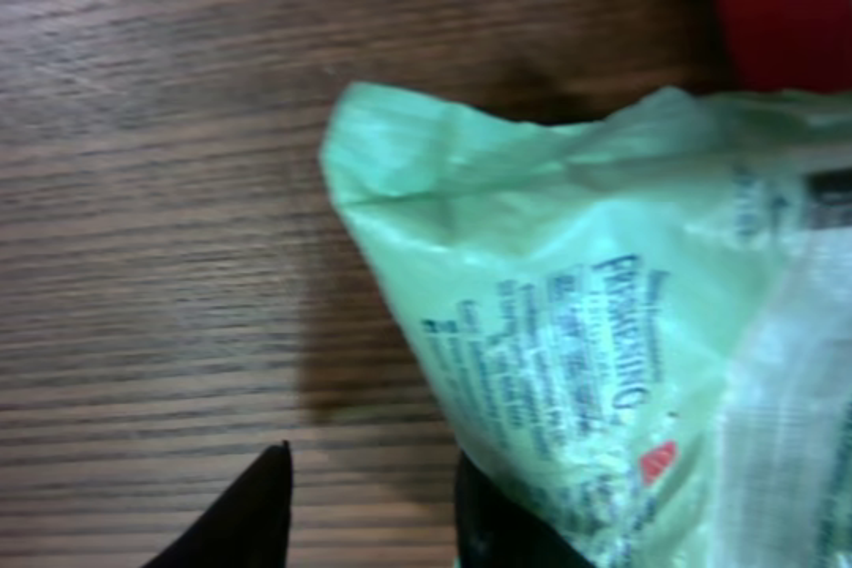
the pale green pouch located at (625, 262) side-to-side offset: 3 centimeters to the right.
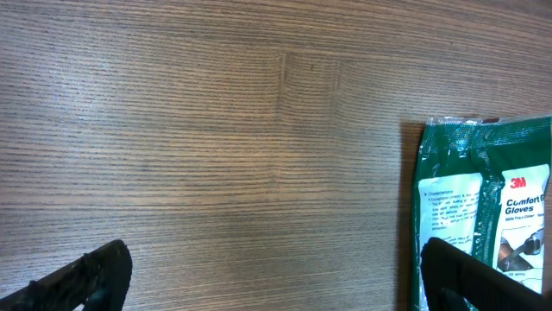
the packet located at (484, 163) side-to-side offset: 16 centimeters to the right.
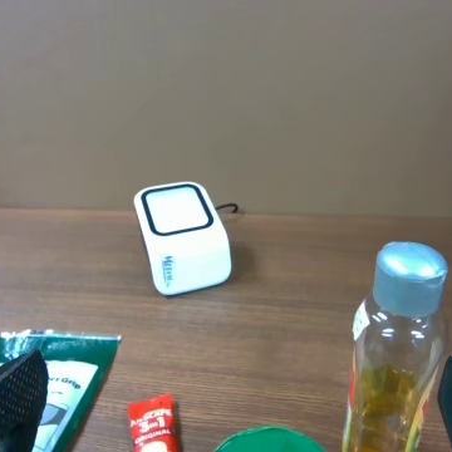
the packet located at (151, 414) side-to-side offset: 7 centimeters to the left.
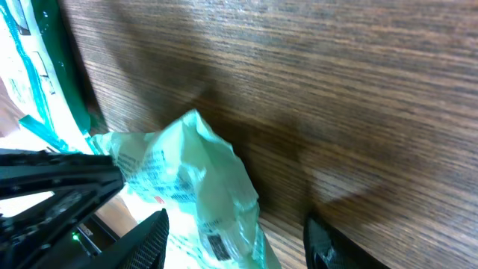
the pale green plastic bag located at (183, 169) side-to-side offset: 2 centimeters to the left.
